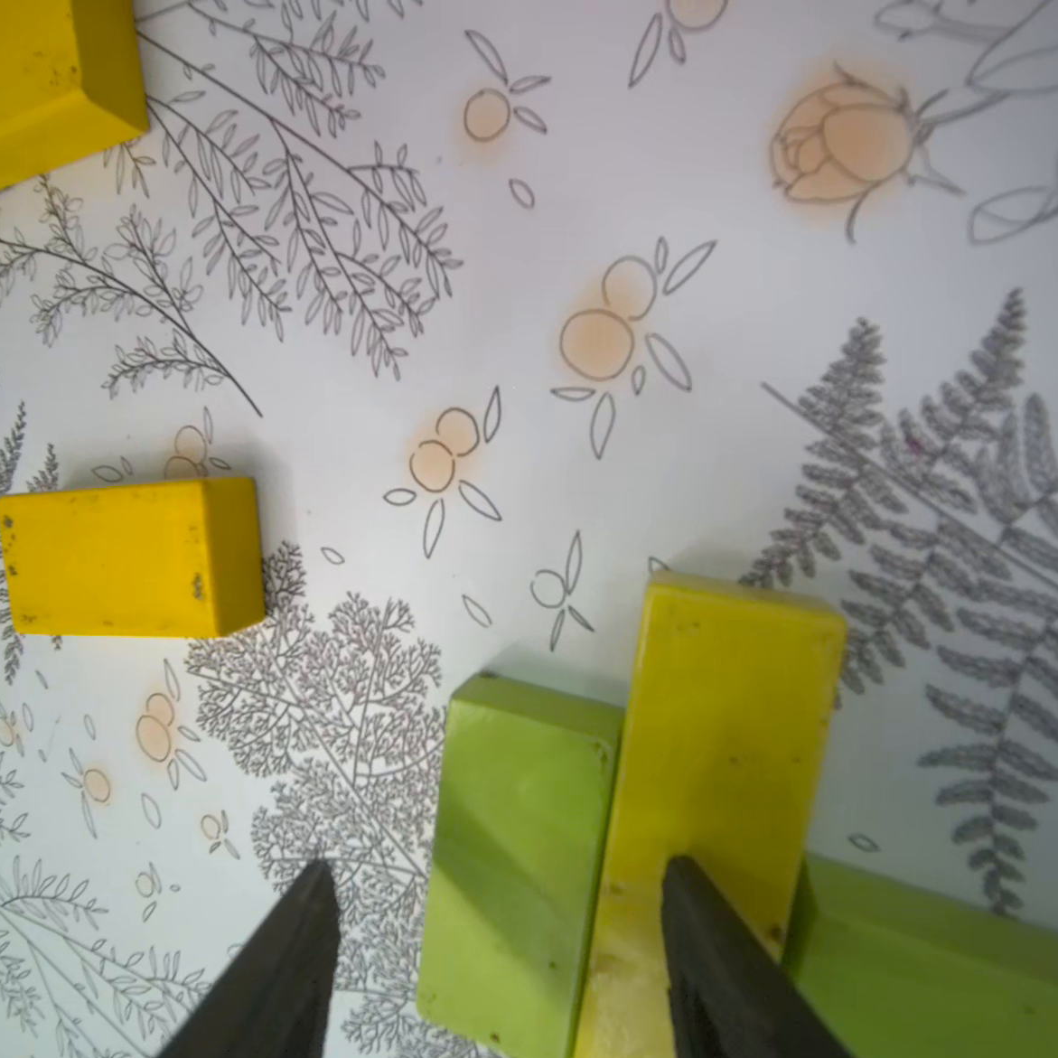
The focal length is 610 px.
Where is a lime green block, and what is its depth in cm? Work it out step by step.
Position in the image: (527, 773)
Opposite edges: (433, 861), (597, 886)
Apparent size = sqrt((597 - 433)^2 + (886 - 861)^2) = 166 px
Actual size: about 3.0 cm
Depth = focal length * actual size / apparent size = 610 * 3.0 / 166 = 11.0 cm
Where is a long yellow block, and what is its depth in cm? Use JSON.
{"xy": [738, 664], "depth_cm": 9.1}
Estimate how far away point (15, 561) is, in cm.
13.5
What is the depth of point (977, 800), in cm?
9.5
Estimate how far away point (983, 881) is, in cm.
9.6
